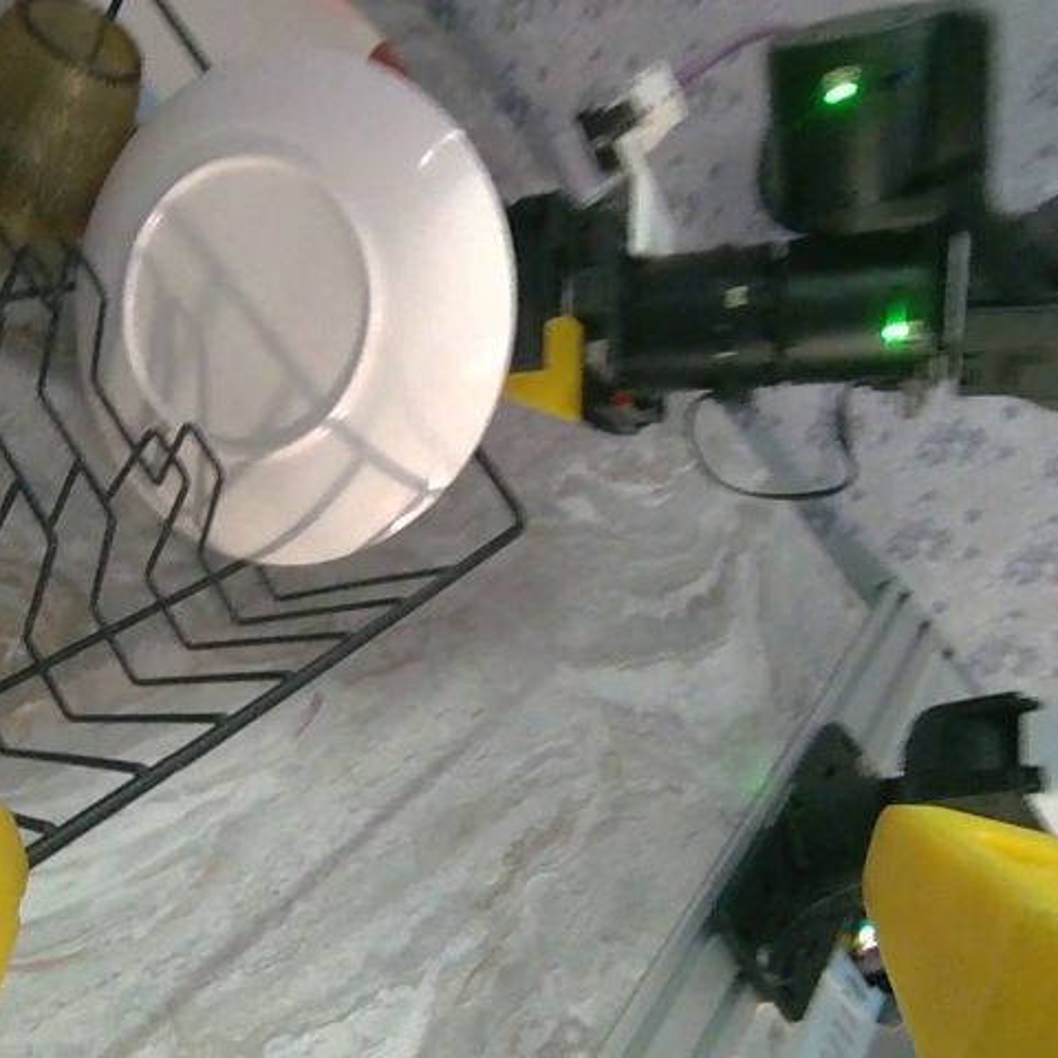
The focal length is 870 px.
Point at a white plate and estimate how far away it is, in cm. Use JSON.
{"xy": [300, 252], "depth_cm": 31.5}
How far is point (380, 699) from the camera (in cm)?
40.2
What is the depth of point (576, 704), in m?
0.47
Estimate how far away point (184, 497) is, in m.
0.35
